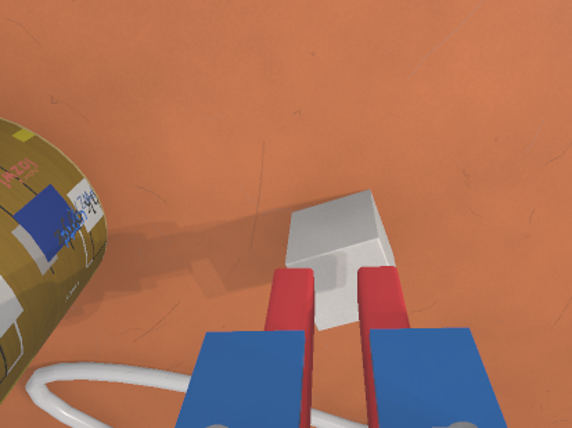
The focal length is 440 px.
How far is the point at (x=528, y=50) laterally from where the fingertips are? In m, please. 0.055 metres to the right
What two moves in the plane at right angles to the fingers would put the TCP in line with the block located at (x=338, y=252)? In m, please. 0.001 metres to the right, then 0.004 metres up
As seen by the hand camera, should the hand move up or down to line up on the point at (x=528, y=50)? up
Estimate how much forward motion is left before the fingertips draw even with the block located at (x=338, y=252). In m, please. 0.010 metres
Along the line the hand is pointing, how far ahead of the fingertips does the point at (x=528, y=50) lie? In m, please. 0.036 metres
